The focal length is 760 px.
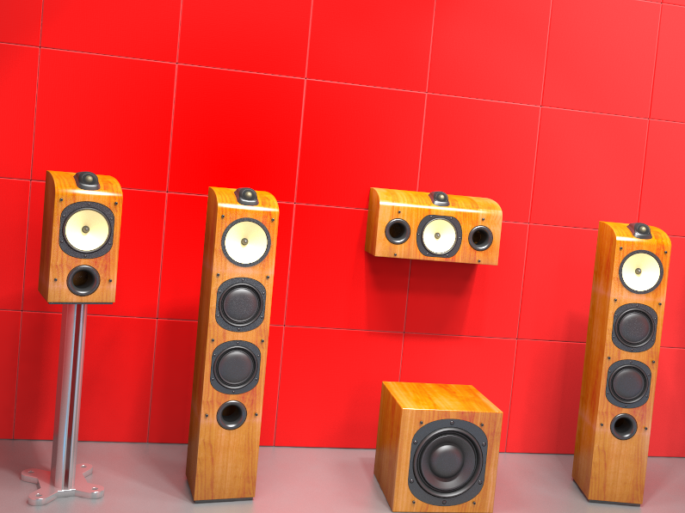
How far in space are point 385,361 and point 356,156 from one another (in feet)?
2.81

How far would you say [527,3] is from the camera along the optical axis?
312cm

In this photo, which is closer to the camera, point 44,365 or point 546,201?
point 44,365

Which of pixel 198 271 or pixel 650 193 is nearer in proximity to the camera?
pixel 198 271

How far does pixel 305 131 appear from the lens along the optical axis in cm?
305

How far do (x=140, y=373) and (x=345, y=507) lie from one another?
0.99 m

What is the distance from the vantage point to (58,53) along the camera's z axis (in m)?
2.89

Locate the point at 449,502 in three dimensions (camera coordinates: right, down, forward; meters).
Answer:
(0.37, 0.84, 2.64)

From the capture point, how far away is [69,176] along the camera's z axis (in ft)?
8.14

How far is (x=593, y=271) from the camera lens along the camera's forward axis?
3.29 meters

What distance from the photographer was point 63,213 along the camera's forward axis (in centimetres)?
240

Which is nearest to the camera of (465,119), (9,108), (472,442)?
(472,442)

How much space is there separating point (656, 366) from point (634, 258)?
0.41 metres

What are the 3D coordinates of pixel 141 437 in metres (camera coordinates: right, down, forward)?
(-0.79, 0.72, 3.08)

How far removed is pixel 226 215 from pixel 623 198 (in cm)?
179

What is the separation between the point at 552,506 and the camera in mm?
2771

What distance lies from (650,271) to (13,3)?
2551 mm

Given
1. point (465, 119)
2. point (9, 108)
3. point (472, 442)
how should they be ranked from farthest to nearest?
point (465, 119) → point (9, 108) → point (472, 442)

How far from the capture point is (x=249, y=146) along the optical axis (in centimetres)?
302

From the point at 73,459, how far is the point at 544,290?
1.95 meters

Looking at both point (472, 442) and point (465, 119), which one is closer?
point (472, 442)

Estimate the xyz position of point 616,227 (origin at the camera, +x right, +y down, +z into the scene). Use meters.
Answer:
(1.03, -0.11, 2.82)

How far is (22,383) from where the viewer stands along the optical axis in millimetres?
2994
